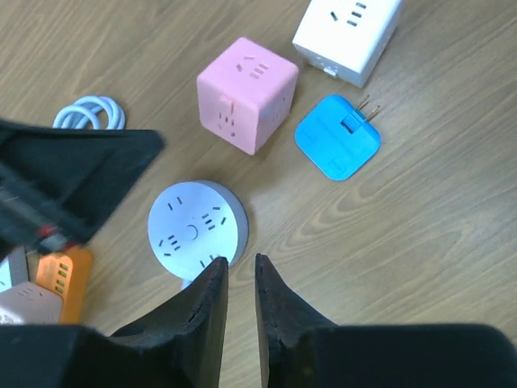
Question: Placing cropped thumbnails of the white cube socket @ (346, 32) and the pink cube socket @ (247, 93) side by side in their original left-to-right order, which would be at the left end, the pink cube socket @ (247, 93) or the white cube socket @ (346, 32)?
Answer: The pink cube socket.

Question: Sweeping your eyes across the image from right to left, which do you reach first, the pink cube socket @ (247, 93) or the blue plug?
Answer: The blue plug.

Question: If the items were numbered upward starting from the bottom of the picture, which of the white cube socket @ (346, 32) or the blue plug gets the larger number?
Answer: The white cube socket.

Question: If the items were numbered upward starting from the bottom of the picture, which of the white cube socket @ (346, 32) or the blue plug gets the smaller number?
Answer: The blue plug.

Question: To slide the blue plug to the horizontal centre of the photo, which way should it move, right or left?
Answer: Left.

